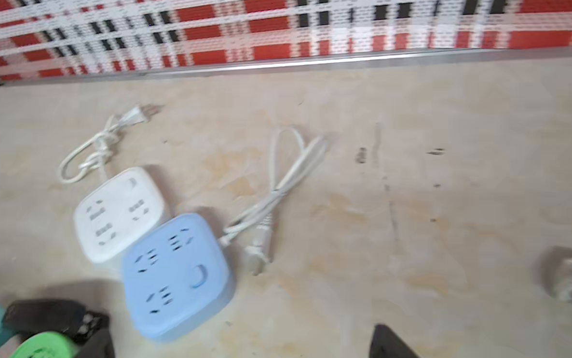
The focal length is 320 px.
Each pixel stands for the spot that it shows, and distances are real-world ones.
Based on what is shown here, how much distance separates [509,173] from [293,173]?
20.8 cm

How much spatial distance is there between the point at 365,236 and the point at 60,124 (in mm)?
503

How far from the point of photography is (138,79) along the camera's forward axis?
1.749 feet

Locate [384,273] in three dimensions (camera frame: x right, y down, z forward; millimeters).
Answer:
(85, 79, 314)

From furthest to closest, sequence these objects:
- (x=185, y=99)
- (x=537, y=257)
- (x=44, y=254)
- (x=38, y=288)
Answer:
(x=185, y=99)
(x=44, y=254)
(x=38, y=288)
(x=537, y=257)

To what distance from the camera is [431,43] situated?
1.633ft

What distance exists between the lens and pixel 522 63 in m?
0.436

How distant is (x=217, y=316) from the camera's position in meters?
0.307

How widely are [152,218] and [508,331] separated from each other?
0.324 meters

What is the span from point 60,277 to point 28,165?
218mm

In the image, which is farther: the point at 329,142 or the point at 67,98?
the point at 67,98

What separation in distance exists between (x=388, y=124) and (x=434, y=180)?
0.084 m

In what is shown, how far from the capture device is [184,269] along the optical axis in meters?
0.302

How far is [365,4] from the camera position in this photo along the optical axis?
47.4cm

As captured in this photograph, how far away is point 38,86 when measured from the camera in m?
0.567

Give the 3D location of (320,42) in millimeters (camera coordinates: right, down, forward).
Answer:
(52, -205, 522)

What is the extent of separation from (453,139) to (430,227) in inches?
4.29

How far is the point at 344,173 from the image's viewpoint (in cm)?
37.7

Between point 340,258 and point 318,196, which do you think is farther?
point 318,196

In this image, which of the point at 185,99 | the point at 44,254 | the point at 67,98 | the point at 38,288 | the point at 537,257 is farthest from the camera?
the point at 67,98

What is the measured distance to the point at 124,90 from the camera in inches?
20.54

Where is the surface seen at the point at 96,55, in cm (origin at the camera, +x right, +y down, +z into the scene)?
(-37.0, -22.6, 57.4)
